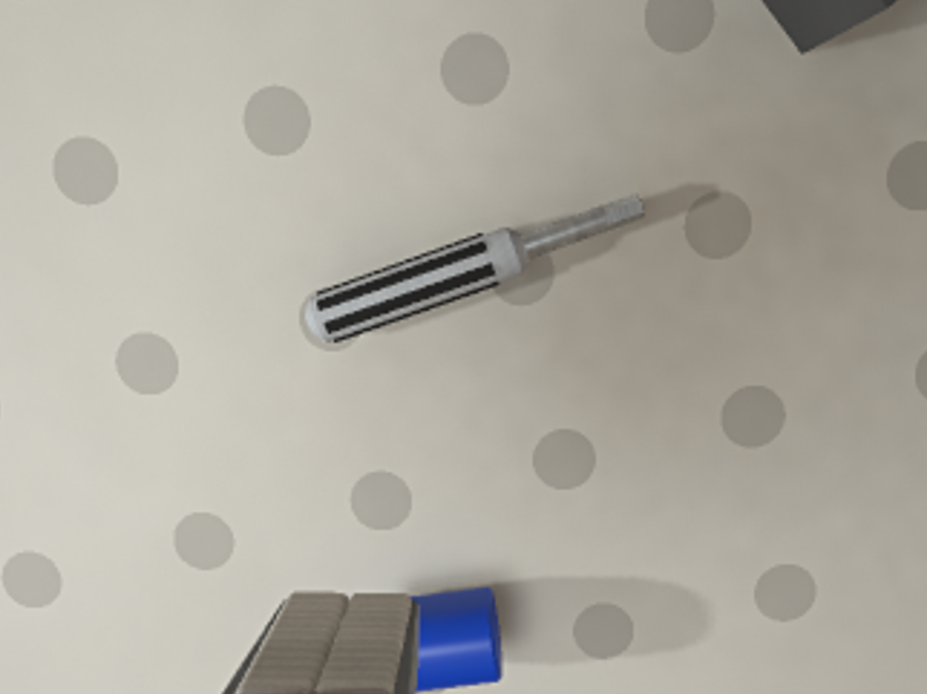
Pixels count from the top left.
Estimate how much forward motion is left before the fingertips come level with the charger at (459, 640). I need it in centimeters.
9.7 cm in the pointing direction.
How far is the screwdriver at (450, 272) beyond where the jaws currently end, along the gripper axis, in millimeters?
Close to 112 mm.
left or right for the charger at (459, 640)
From what I can see, right.
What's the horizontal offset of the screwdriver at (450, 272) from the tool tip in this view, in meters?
Should be 0.012 m right.
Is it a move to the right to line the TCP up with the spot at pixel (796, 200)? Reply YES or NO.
YES.
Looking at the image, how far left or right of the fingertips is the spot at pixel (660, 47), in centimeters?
Approximately 6.9 cm right.
